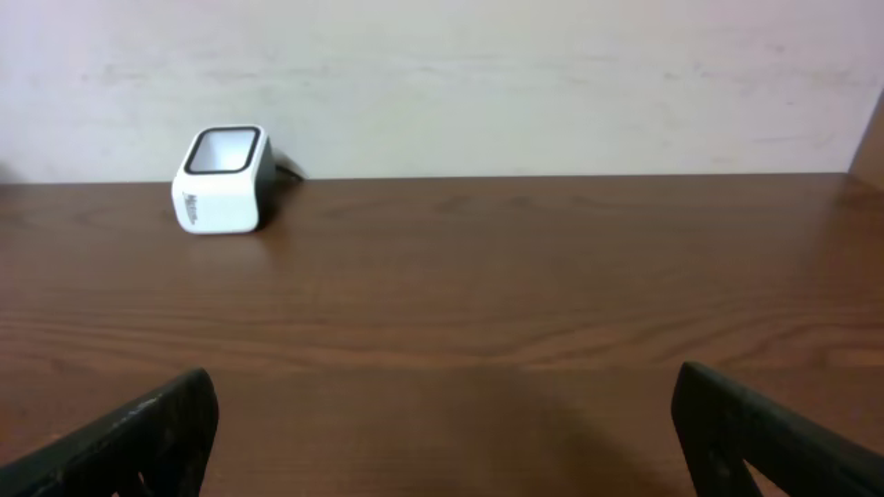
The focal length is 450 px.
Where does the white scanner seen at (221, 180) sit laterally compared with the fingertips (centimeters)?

Left by 22.5 cm.

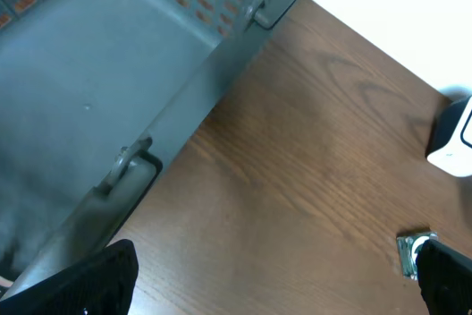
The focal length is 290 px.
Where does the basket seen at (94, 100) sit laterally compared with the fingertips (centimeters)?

Left by 23.2 cm.

